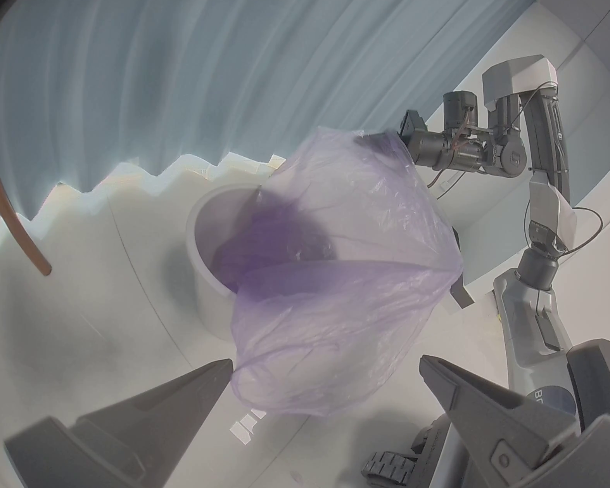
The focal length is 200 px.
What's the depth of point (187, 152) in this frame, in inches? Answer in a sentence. From where the picture was taken, point (187, 152) is about 23.4 in away.
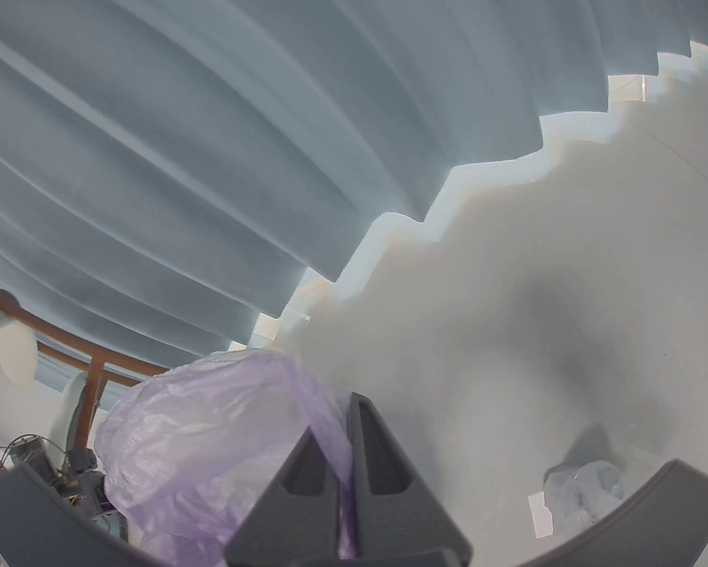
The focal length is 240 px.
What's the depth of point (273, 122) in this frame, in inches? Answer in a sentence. From where the picture was taken, point (273, 122) is about 11.9 in away.
